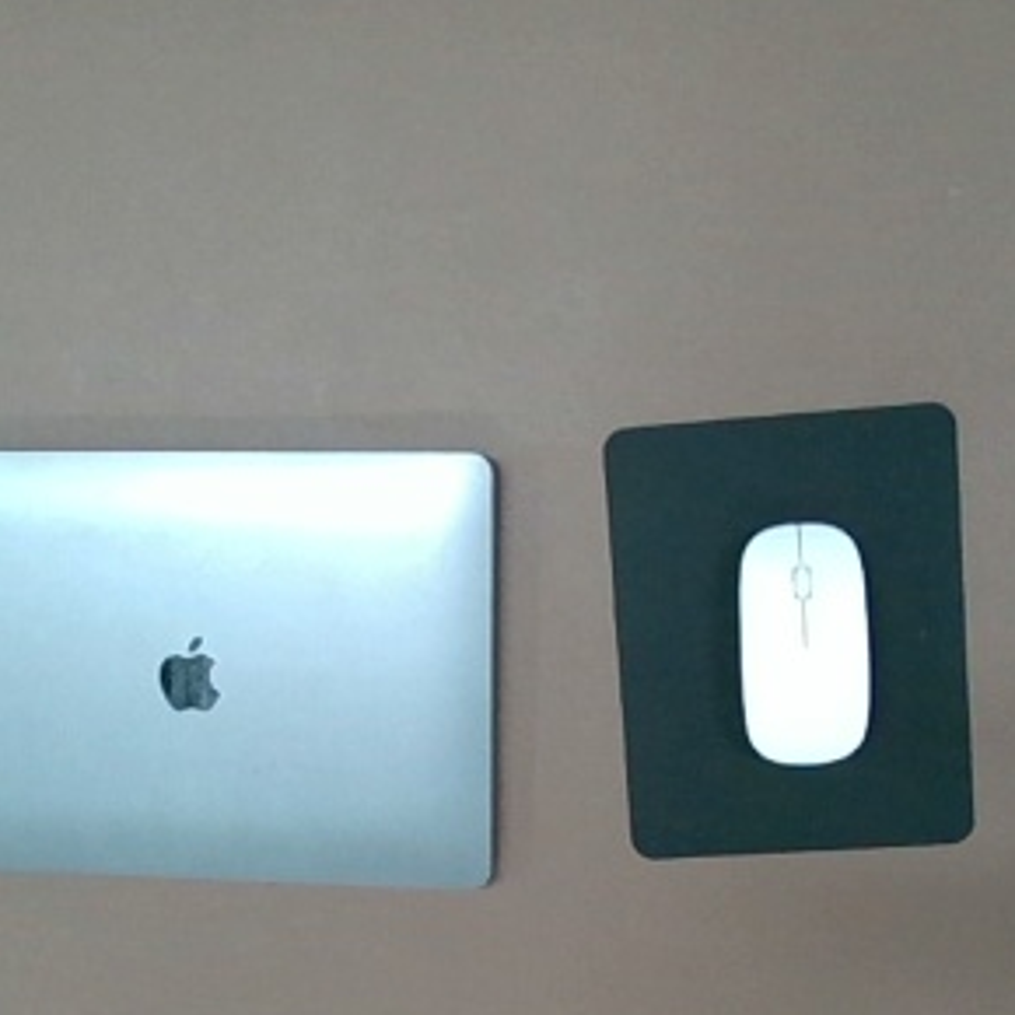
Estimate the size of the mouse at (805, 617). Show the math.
Real size ≈ 11.4 cm
Edge pixels: (805, 523), (805, 764)
Apparent size = 764 − 523 = 241 px
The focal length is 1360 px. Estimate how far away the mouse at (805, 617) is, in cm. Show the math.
Depth = focal length × real size / apparent size = 1360 × 11.4 / 241 = 64.3 cm
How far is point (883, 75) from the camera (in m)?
0.61
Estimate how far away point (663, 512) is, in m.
0.64
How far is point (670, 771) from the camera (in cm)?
65.8
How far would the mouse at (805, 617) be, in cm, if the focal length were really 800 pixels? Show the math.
Depth = focal length × real size / apparent size = 800 × 11.4 / 241 = 37.8 cm
